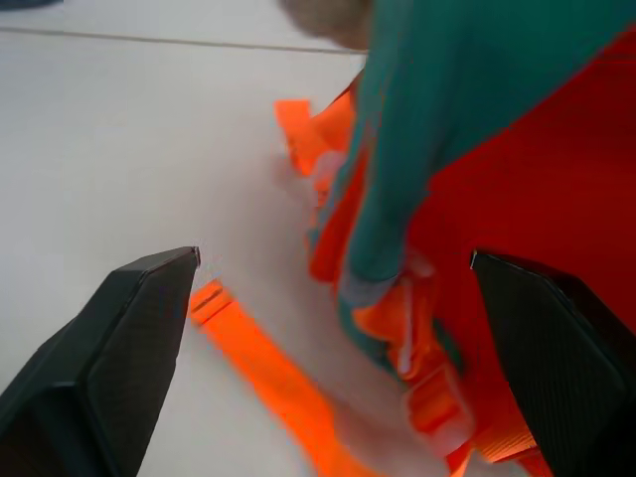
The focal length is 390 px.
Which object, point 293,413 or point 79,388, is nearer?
point 79,388

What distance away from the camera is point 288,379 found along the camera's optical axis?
0.652 feet

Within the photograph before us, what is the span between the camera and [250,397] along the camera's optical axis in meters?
0.196

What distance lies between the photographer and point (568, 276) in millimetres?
74

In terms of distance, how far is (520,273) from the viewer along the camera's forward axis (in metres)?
0.080

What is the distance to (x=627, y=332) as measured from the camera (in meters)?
0.061

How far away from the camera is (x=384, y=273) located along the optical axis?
10.0 centimetres

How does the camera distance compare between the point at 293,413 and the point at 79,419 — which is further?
the point at 293,413

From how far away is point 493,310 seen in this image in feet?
0.299

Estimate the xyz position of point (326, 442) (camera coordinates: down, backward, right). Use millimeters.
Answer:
(96, -182, 6)

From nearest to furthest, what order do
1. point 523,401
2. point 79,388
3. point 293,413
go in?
point 79,388 < point 523,401 < point 293,413

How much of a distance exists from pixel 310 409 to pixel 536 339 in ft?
0.460

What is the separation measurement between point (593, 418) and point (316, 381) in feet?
0.502

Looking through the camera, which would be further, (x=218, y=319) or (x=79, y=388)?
(x=218, y=319)

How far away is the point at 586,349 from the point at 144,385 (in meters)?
0.074

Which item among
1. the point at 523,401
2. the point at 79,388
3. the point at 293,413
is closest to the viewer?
the point at 79,388

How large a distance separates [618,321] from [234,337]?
0.577 ft

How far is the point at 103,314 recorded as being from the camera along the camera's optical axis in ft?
0.208

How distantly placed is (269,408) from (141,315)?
0.467ft

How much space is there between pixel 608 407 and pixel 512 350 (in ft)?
0.081

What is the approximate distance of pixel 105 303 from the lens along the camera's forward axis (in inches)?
2.59

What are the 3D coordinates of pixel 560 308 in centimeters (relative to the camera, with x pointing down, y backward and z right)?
(1.2, -6.7, 4.3)

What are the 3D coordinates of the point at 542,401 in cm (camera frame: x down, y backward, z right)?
(3.0, -7.1, 4.2)
